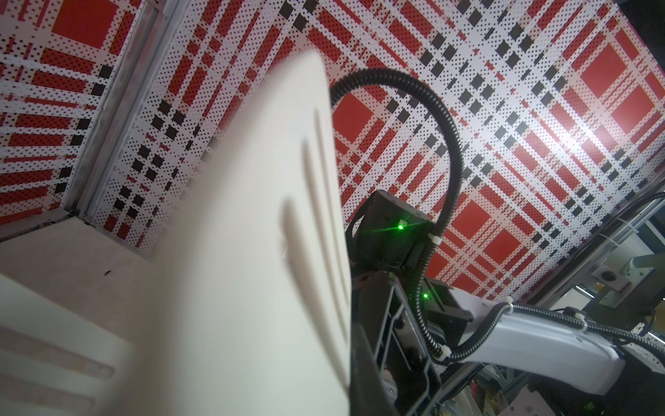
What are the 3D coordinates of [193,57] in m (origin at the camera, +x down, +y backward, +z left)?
(-0.263, -0.445, 0.276)

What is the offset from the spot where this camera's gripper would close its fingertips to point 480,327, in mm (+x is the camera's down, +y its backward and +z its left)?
(65, -143, -145)

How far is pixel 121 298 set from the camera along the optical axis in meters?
0.405

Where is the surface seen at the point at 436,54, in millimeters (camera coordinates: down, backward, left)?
(-273, -455, -192)

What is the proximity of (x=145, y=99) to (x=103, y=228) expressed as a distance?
0.972 feet

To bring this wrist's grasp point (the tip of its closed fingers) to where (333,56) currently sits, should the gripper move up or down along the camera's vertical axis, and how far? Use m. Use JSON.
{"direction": "up", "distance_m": 0.319}

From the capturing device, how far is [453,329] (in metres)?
0.225

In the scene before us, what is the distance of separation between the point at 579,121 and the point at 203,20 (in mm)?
780

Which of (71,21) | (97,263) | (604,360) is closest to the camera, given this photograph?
(604,360)

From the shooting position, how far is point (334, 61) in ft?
1.488

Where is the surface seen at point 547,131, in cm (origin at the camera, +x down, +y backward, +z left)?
(-14.9, -50.3, -45.2)

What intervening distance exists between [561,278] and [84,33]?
41.76 inches

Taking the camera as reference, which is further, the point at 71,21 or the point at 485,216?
the point at 485,216

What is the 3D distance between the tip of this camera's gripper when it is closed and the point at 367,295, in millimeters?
50

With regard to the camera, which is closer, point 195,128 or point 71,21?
point 71,21

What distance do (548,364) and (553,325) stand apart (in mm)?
41

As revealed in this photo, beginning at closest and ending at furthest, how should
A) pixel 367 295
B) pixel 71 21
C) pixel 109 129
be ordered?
1. pixel 367 295
2. pixel 71 21
3. pixel 109 129

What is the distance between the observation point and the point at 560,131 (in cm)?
50.4

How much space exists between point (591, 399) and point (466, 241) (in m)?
0.334

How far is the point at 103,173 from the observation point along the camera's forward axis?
1.598 ft

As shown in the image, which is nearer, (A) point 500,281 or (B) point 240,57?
(B) point 240,57

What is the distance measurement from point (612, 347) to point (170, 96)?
0.753 meters

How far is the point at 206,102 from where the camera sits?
1.530 ft

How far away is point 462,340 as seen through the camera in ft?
0.759

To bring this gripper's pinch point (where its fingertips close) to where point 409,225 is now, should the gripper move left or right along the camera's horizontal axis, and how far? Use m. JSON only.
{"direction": "right", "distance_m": 0.064}

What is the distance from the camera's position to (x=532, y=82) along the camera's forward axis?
474mm

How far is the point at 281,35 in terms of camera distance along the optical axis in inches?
17.26
